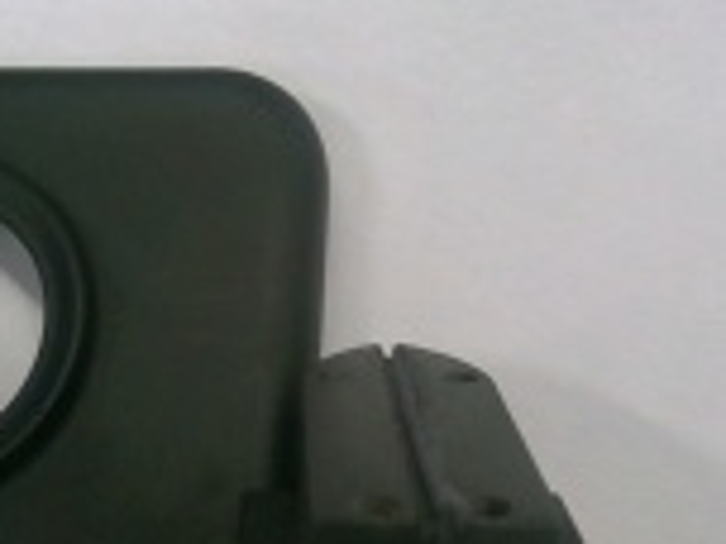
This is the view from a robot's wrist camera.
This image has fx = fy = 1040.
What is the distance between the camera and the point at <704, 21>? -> approx. 13cm
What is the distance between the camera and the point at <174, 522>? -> approx. 9cm
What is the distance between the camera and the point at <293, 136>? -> approx. 12cm
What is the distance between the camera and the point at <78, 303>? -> approx. 11cm
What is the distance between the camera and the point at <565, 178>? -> approx. 13cm
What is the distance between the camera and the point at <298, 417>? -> approx. 10cm
